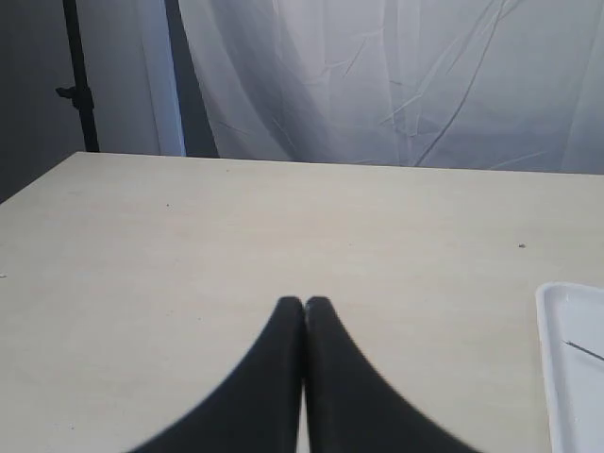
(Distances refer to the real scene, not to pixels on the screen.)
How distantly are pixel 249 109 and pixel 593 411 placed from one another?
0.737 metres

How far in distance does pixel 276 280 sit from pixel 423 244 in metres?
0.170

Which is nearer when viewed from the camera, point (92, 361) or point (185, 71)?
point (92, 361)

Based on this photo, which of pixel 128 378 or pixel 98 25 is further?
pixel 98 25

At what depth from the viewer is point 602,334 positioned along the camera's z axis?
383mm

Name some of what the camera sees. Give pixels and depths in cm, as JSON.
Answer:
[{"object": "dark stand", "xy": [80, 86], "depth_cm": 77.7}]

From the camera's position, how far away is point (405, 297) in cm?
42.8

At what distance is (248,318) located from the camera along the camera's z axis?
403 millimetres

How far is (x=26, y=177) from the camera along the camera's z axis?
40.07 inches

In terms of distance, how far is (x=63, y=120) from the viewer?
930 millimetres

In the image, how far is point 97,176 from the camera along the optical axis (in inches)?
25.80

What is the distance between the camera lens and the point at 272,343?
0.297ft

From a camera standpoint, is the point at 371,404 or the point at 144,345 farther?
the point at 144,345

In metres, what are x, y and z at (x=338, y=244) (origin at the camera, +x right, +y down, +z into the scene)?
(0.041, 0.043, 0.505)

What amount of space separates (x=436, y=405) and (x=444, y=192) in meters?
0.344

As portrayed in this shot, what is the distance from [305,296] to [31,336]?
230 millimetres

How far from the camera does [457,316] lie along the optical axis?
1.333 ft

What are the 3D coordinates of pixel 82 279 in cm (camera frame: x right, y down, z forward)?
(-21.0, 7.2, 45.2)
